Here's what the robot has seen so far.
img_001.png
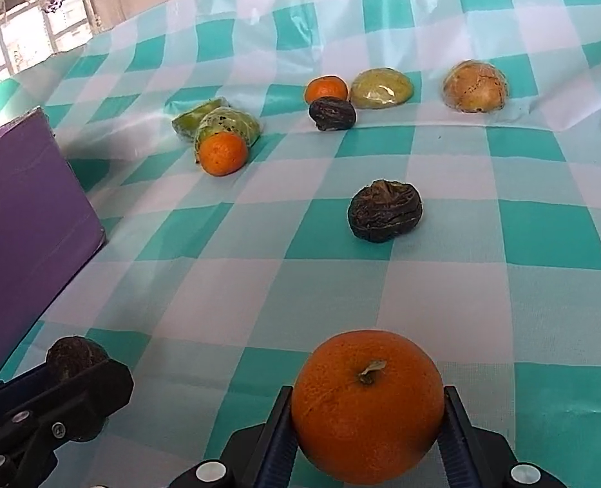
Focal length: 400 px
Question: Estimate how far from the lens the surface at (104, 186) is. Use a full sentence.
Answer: Measured from the camera, the surface at (104, 186) is 0.396 m away.

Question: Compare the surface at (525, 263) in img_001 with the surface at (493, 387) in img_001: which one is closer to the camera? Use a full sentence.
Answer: When the surface at (525, 263) in img_001 and the surface at (493, 387) in img_001 are compared by distance to the camera, the closer is the surface at (493, 387) in img_001.

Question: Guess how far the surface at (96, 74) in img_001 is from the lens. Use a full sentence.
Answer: From the look of it, the surface at (96, 74) in img_001 is 0.495 m from the camera.

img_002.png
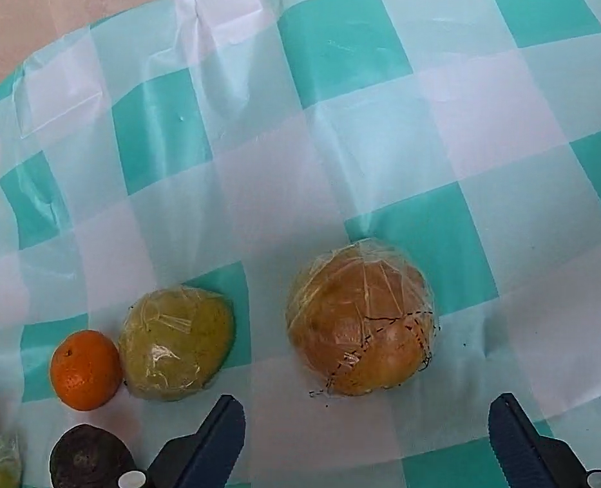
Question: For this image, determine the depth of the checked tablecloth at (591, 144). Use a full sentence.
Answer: The camera is separated from the checked tablecloth at (591, 144) by 0.140 m.

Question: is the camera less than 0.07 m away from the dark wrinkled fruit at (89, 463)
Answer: No.

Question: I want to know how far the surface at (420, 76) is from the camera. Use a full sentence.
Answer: From the lens, the surface at (420, 76) is about 0.171 m away.

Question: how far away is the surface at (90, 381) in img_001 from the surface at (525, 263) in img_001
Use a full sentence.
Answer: The distance from the surface at (525, 263) in img_001 to the surface at (90, 381) in img_001 is 0.193 m.

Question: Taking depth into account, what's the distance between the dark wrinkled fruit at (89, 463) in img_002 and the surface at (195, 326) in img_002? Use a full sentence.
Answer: The 3D distance between the dark wrinkled fruit at (89, 463) in img_002 and the surface at (195, 326) in img_002 comes to 0.077 m.

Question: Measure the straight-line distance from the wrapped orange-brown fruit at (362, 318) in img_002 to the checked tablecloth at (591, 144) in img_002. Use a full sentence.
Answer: As the crow flies, the wrapped orange-brown fruit at (362, 318) in img_002 to the checked tablecloth at (591, 144) in img_002 is 0.130 m.

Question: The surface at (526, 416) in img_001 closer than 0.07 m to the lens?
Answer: No.

